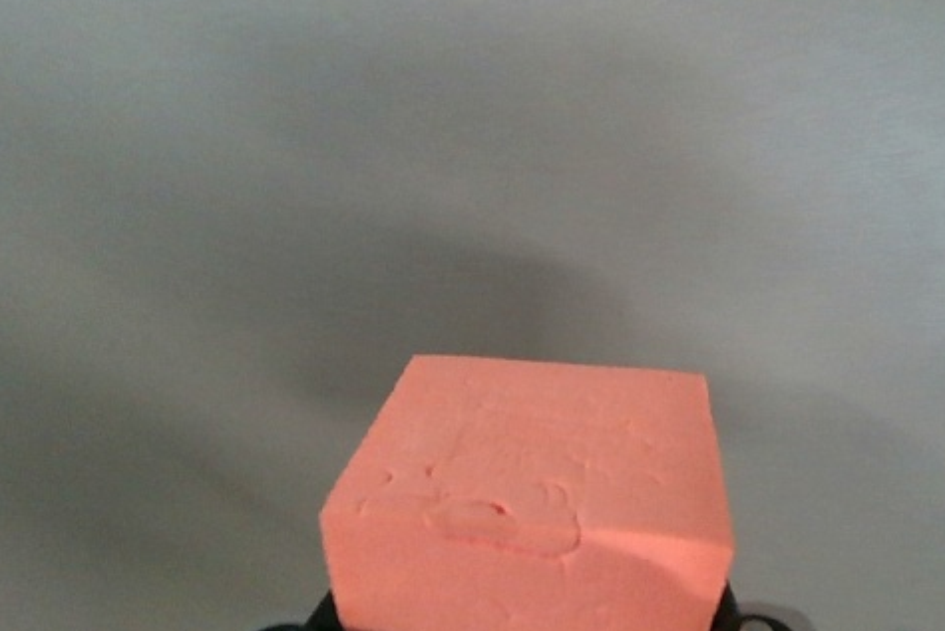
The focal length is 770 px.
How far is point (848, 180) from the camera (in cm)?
22.8
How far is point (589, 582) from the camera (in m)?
0.113
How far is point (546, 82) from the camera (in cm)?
23.5
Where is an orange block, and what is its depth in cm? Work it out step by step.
Pixel: (526, 520)
Opposite edges: (327, 555), (731, 555)
Size in pixels = 731 - 327 = 404 px
True size ≈ 6.0 cm
Distance = focal length × true size / size in pixels = 770 × 6.0 / 404 = 11.4 cm
